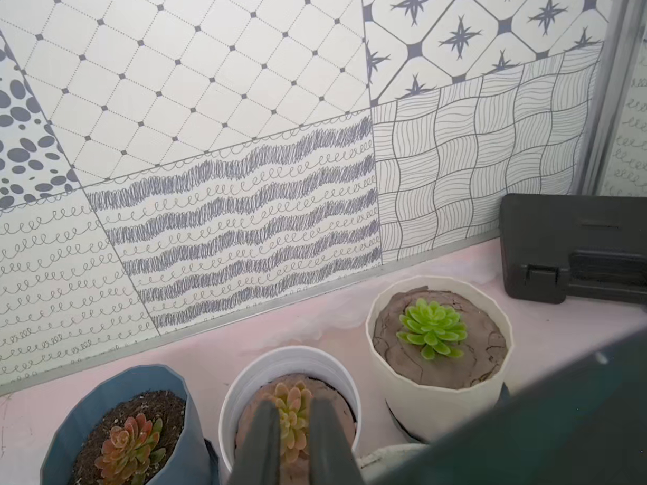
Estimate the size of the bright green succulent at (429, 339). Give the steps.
Real size: about 5.3 cm
Edge pixels: (424, 358), (440, 304)
Size in pixels = sqrt((440 - 424)^2 + (358 - 304)^2) = 56 px
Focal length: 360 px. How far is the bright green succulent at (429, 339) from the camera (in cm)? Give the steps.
Depth = focal length * real size / size in pixels = 360 * 5.3 / 56 = 34.1 cm
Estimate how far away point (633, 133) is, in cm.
57.0
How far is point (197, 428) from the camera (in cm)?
34.1
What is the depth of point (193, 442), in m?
0.33
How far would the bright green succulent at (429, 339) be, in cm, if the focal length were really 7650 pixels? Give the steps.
Depth = focal length * real size / size in pixels = 7650 * 5.3 / 56 = 724.0 cm
